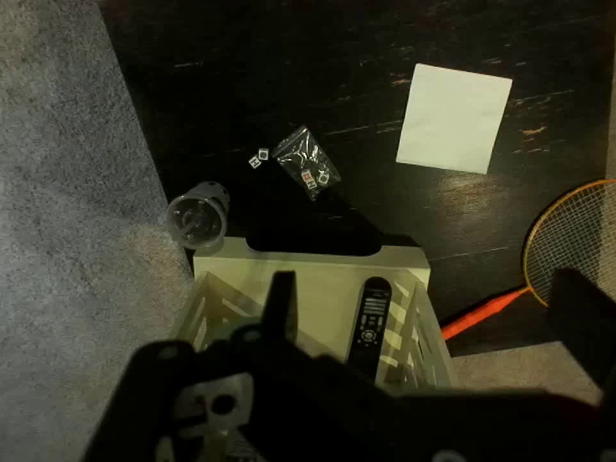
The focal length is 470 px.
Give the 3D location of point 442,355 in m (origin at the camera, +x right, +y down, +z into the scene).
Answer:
(0.188, 0.173, 0.645)

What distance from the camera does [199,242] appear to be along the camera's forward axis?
0.743 metres

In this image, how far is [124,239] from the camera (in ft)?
4.576

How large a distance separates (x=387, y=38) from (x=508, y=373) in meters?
1.100

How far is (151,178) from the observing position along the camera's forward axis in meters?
1.321

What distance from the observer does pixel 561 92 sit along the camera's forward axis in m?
0.757

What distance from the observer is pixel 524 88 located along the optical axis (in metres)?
0.758

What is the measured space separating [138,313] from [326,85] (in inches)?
40.74

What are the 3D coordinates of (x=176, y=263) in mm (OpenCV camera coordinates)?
(-387, 96, 1420)

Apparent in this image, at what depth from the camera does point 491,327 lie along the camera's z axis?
0.946 m

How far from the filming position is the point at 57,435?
5.630ft

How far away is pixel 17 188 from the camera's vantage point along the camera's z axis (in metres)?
1.347

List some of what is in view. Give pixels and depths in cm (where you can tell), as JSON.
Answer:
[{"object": "remote", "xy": [369, 321], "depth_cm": 83.0}, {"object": "small plastic bag", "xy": [307, 164], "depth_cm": 83.4}, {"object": "clear cup", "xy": [199, 217]}, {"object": "racket", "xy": [481, 316], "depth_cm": 89.8}]

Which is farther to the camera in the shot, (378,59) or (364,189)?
(364,189)

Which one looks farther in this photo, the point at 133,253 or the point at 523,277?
the point at 133,253

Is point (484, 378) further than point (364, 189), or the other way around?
point (484, 378)

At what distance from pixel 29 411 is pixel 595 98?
190.2cm

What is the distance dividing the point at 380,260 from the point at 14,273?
117.6 cm
